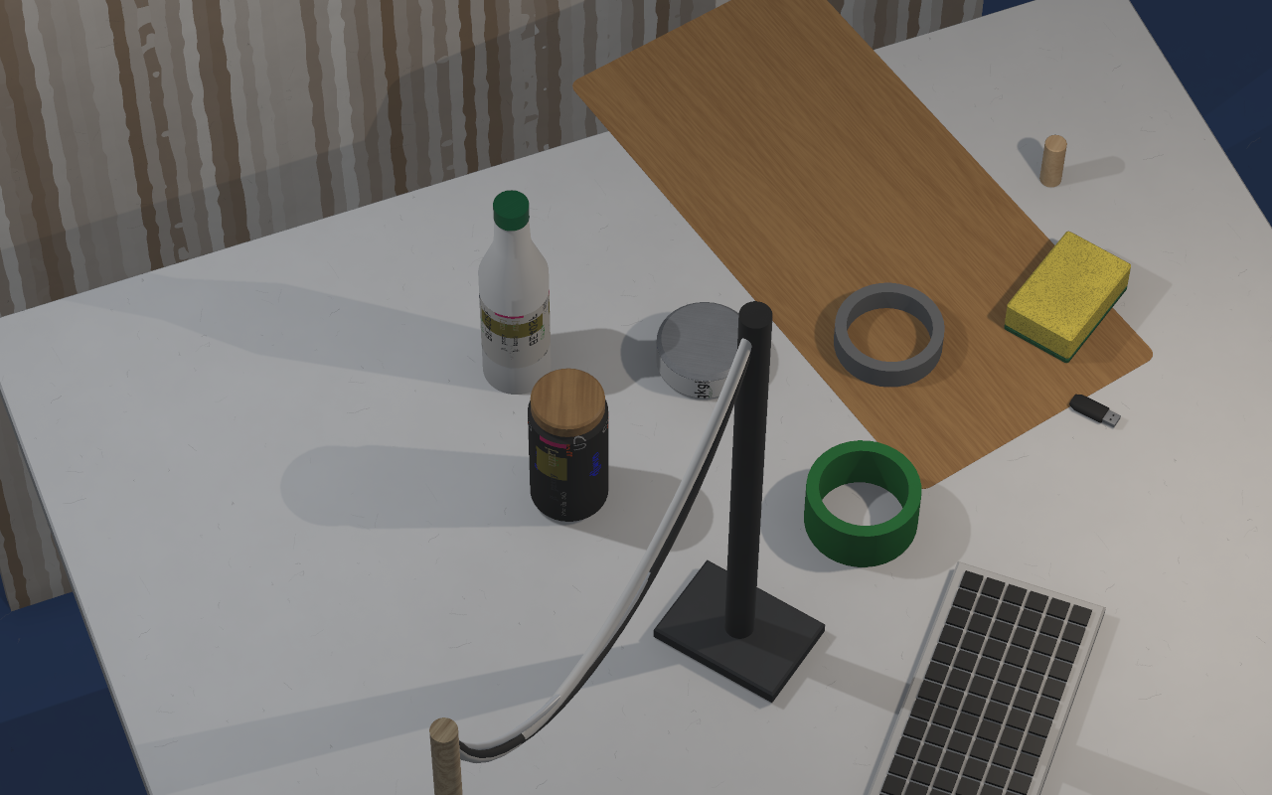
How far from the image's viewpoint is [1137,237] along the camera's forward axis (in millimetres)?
3374

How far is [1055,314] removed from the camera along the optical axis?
3.278 meters

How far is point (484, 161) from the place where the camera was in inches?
151.21

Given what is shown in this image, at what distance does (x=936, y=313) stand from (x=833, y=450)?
0.626 ft

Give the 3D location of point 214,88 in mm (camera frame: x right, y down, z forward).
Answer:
(-404, -296, 3591)

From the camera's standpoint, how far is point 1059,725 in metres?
3.066

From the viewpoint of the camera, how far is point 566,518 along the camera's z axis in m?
3.184

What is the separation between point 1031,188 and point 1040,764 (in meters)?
0.608

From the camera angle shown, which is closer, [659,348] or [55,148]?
[659,348]

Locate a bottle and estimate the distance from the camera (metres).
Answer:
[514, 301], 3.160 metres

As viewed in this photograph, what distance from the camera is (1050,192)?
3.403 meters

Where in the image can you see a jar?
(568,445)

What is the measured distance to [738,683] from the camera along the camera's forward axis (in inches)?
122.01

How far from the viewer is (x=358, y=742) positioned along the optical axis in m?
3.069

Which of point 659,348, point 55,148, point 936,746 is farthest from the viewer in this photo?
point 55,148

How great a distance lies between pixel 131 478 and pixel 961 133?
32.55 inches

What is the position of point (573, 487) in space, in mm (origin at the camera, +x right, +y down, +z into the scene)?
(-52, 76, 3145)

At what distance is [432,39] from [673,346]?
1.813ft
